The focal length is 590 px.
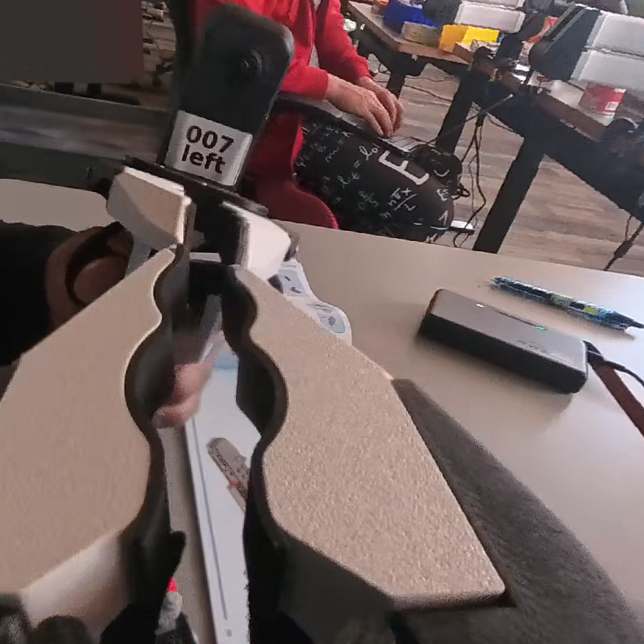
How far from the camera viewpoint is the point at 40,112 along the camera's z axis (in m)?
2.194

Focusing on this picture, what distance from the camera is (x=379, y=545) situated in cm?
7.3

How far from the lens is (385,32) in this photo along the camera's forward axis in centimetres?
253.4

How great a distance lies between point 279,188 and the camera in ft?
4.214

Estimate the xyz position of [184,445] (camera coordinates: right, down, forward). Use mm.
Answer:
(-90, 76, 360)

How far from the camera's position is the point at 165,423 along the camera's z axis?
0.281 m

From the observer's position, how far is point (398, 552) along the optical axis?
7.2 cm

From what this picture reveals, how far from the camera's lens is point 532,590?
0.072 metres

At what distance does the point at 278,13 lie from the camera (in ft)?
4.121

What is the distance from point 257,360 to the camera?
4.01 inches
